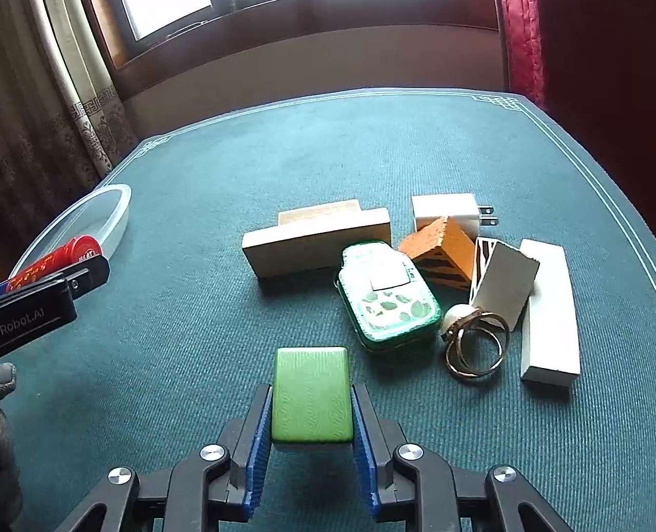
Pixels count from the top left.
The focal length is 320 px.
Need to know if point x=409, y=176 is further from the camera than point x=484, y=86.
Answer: No.
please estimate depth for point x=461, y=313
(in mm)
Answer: 138
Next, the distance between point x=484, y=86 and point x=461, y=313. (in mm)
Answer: 716
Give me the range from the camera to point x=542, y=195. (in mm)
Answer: 225
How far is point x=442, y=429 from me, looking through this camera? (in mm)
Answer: 120
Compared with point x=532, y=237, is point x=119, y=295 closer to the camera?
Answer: No.
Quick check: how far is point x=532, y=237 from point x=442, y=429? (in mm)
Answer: 153
